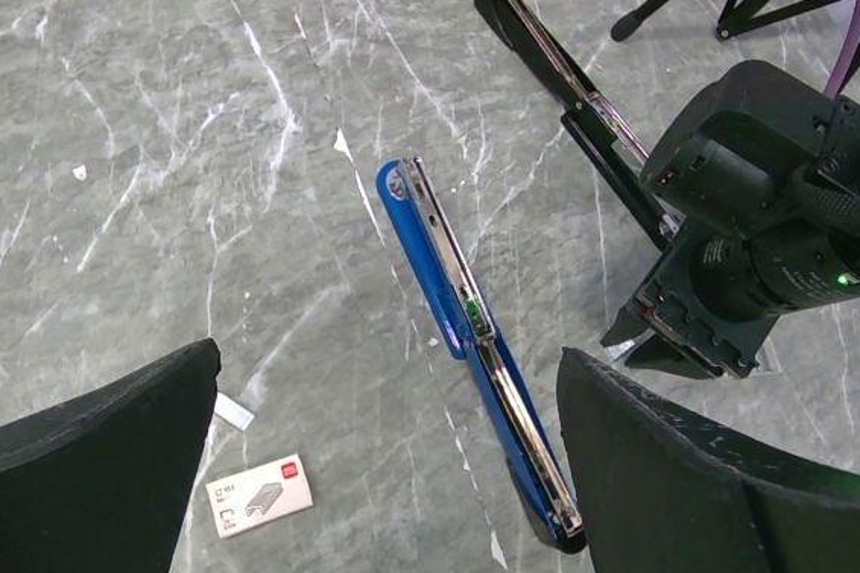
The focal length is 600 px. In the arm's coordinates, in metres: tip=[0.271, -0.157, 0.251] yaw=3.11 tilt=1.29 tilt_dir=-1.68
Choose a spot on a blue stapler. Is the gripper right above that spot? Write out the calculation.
Blue stapler: at (474, 338)
Spot straight below the gripper: (297, 457)
Gap right in the picture ~ 0.107 m
Gap up in the picture ~ 0.079 m
Picture right, in the arm's axes = (cos(yaw), sin(yaw)) = (cos(3.11), sin(3.11)) = (-1.000, 0.032)
Picture up, in the arm's axes = (-sin(yaw), cos(yaw)) = (-0.032, -1.000)
Move = gap right * picture right + gap up * picture up = 0.107 * (-1.000, 0.032) + 0.079 * (-0.032, -1.000) = (-0.110, -0.076) m
Target = tip + move = (0.271, -0.157) + (-0.110, -0.076) = (0.161, -0.233) m
Length of the move = sqrt((-0.110)**2 + (-0.076)**2) = 0.134 m
Lined up (within 0.02 m)? 0.134 >= 0.02, so no
